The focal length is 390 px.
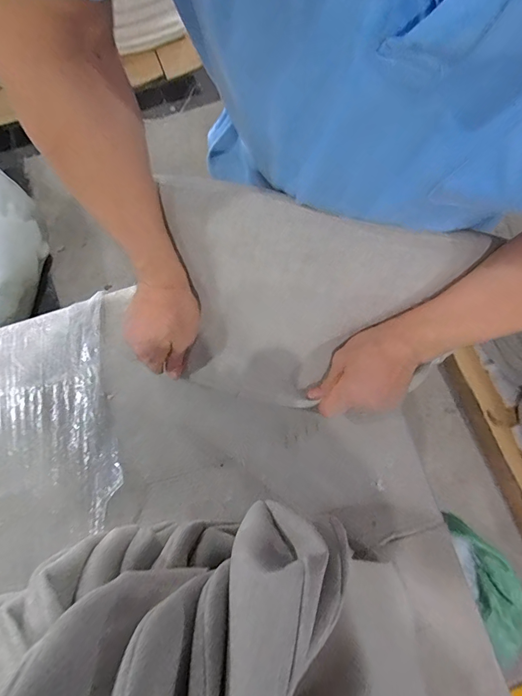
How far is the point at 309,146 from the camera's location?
0.263 meters

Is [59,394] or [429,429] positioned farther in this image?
[429,429]

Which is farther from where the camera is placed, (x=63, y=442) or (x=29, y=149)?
(x=29, y=149)

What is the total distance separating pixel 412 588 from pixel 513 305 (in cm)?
33.7

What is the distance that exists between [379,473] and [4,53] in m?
0.532

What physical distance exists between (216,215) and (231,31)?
183 mm

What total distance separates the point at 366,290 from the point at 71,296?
3.877 ft

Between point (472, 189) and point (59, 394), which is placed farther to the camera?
point (59, 394)

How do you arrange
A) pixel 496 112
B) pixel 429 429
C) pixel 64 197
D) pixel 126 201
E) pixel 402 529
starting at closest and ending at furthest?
pixel 496 112, pixel 126 201, pixel 402 529, pixel 429 429, pixel 64 197

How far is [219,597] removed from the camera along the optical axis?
0.914 ft

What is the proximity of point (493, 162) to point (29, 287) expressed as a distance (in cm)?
133.5

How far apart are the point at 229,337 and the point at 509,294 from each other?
0.295m

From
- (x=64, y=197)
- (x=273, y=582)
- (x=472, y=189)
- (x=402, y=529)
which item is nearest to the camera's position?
(x=472, y=189)

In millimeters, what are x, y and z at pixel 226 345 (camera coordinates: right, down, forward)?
(-43, -4, 483)

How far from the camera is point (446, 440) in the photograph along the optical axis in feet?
4.117

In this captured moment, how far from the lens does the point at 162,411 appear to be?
1.673ft

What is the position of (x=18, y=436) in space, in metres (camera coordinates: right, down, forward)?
(-0.313, 0.114, 0.503)

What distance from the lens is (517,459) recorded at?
3.785 feet

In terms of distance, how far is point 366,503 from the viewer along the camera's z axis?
0.492 metres

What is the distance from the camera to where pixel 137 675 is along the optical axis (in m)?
0.212

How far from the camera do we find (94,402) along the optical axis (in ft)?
1.678

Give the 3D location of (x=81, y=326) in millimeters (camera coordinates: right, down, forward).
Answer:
(-250, -30, 538)

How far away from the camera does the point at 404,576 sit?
18.03 inches
